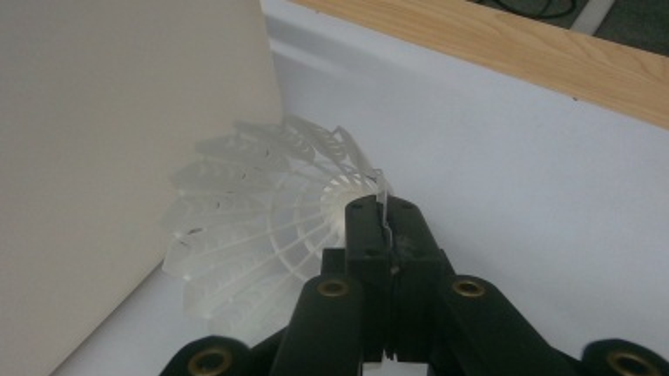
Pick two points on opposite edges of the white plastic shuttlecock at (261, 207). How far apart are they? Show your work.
Actual span ≈ 9.5 cm
Endpoints: (185, 309), (321, 128)
Span in pixels = √((321 − 185)² + (309 − 128)²) = 226 px
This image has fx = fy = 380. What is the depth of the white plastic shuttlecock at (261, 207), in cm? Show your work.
Distance = focal length × actual span / span in pixels = 380 × 9.5 / 226 = 16.0 cm
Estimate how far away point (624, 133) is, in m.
0.220
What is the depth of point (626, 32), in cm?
117.4
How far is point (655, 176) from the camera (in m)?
0.204
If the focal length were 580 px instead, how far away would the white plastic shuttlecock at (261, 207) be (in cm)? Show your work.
Distance = focal length × actual span / span in pixels = 580 × 9.5 / 226 = 24.4 cm
